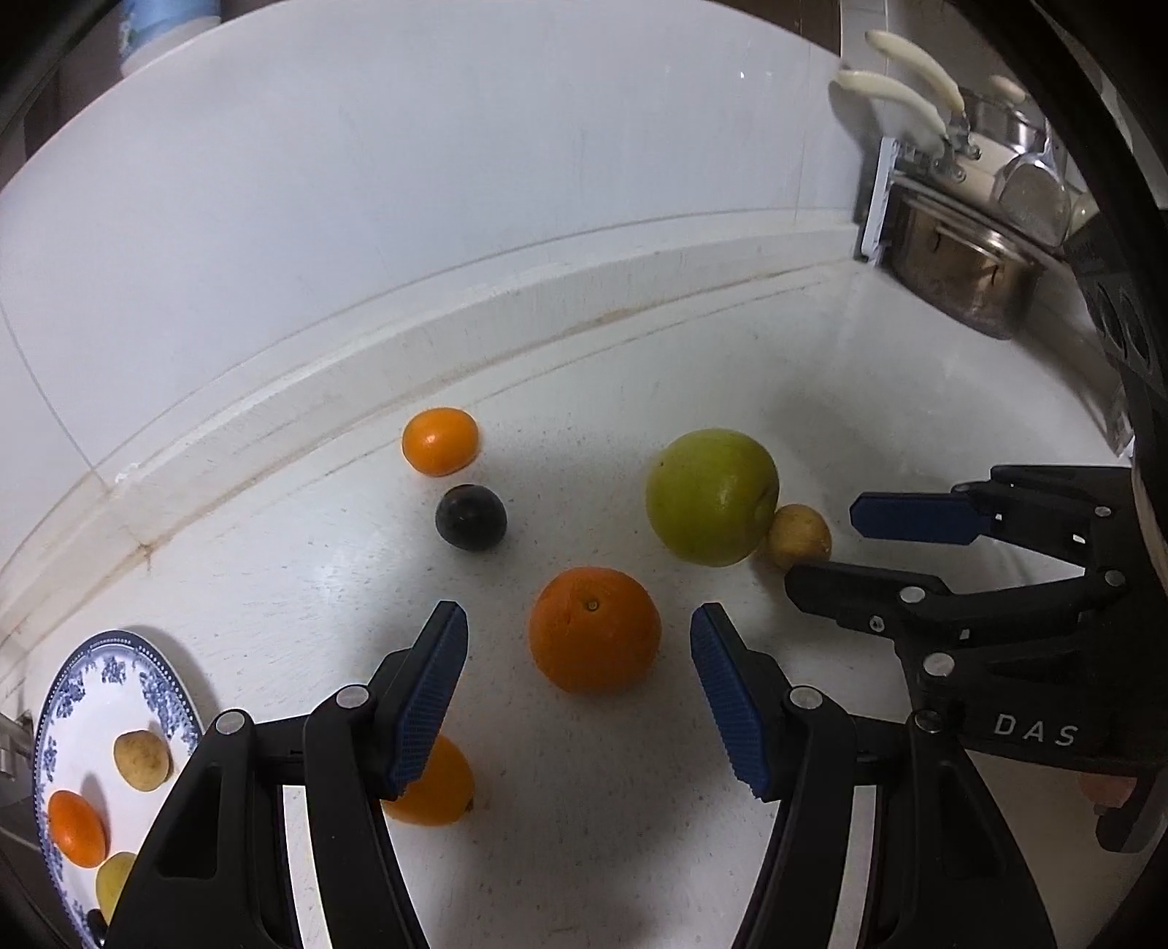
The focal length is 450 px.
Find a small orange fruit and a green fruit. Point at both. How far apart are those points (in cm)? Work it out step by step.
Small orange fruit: at (593, 627), depth ≈ 11.8 cm
Green fruit: at (712, 492), depth ≈ 13.7 cm
Offset across the image ≈ 5.3 cm
Depth offset = 13.7 − 11.8 = 1.9 cm
Distance = √(offset across the image² + depth offset²) = √(5.3² + 1.9²) = 5.6 cm
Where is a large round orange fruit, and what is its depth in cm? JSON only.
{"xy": [439, 796], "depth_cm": 9.7}
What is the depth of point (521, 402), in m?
0.235
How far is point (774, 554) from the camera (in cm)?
15.4
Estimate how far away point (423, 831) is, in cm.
10.5
